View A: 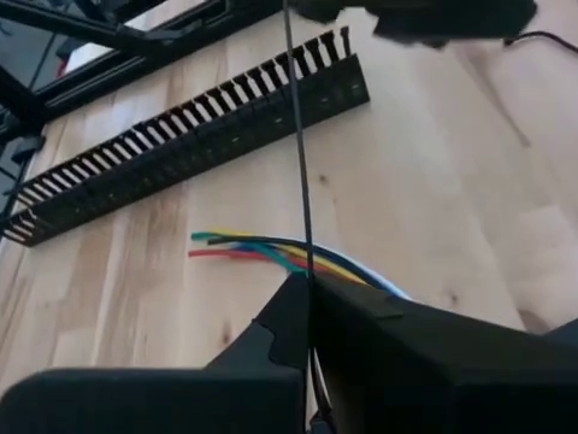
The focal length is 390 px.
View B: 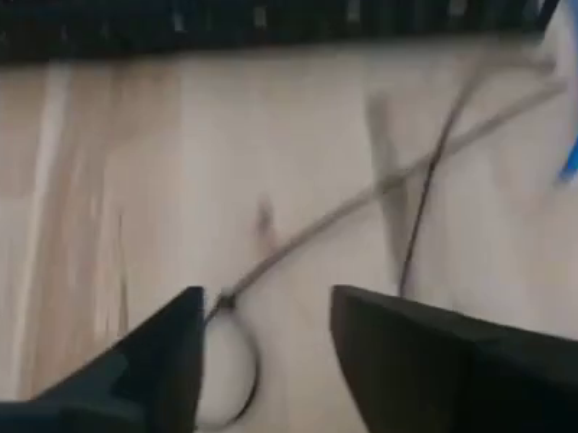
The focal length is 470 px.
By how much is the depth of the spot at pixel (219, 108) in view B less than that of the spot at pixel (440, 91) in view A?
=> 7.8cm
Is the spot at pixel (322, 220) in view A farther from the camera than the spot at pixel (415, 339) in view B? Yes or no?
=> yes
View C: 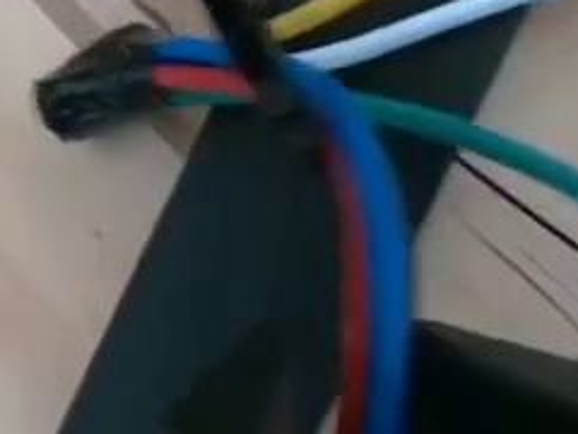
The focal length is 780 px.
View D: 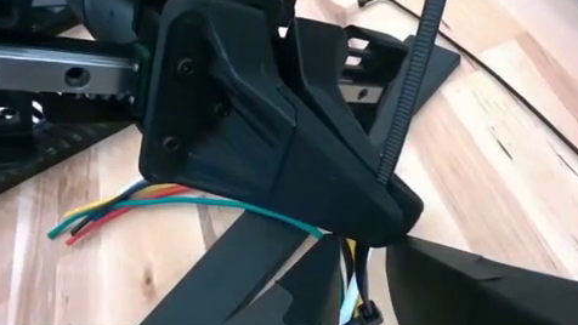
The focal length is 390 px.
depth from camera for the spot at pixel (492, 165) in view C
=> 16.1cm
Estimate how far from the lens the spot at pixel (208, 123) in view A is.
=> 34.5cm
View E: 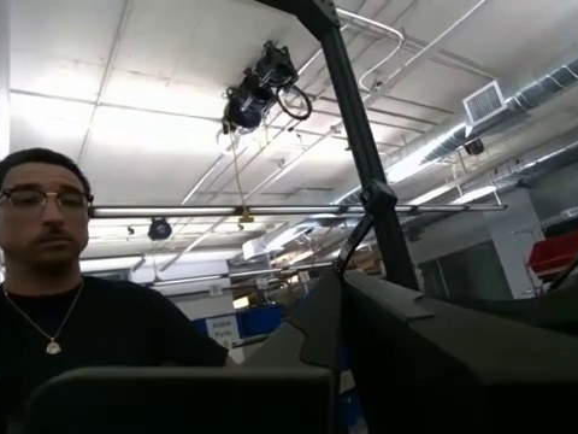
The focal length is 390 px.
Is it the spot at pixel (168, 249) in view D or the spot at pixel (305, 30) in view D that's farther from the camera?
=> the spot at pixel (168, 249) in view D
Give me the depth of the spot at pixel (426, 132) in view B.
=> 21.5cm
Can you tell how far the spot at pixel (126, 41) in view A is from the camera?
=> 47.9cm
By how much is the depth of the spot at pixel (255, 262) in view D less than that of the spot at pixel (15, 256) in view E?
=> 39.9cm
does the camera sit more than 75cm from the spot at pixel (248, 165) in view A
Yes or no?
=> no
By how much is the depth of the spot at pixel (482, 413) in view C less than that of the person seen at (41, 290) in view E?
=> 63.1cm
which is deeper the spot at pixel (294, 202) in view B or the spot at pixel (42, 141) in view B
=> the spot at pixel (42, 141) in view B
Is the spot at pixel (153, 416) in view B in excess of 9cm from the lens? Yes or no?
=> no
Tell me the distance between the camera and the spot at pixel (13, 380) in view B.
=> 20.3cm
